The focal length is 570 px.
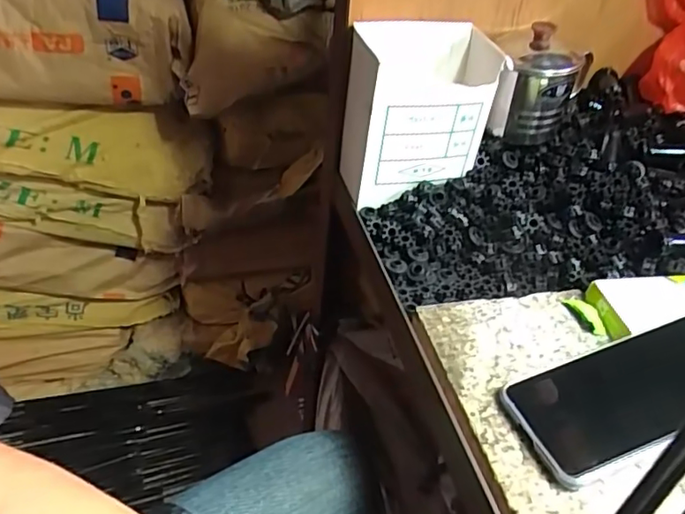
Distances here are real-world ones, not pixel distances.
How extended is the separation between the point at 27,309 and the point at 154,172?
1.508 ft

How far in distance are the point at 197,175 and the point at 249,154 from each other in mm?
104

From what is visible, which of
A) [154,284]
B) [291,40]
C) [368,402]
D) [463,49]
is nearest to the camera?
[463,49]

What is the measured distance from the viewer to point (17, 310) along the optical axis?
3.946 ft

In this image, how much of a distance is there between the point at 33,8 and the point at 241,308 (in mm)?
718

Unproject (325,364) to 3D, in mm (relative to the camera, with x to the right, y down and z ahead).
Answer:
(-25, 154, 819)

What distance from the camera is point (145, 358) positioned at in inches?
50.73

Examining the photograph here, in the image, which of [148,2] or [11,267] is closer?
[148,2]

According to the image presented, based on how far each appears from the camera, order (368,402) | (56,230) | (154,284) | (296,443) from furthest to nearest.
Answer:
1. (154,284)
2. (56,230)
3. (368,402)
4. (296,443)

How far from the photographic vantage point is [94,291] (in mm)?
1200

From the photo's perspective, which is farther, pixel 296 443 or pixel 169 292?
pixel 169 292

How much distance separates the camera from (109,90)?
2.982 feet

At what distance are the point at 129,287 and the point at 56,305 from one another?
0.160 m

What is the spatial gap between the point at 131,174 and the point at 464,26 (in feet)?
2.271

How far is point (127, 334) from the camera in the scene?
1316 millimetres

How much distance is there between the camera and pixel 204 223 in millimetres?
1009

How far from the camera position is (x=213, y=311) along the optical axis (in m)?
1.307

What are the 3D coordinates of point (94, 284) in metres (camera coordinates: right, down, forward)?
(-0.521, 0.058, 1.194)

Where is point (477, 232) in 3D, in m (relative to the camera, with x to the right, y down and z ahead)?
(0.124, -0.022, 0.520)

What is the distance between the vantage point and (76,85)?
0.886 metres

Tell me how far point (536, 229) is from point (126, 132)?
773mm

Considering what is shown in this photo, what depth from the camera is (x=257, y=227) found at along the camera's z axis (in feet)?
3.757

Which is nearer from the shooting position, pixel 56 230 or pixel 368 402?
pixel 368 402
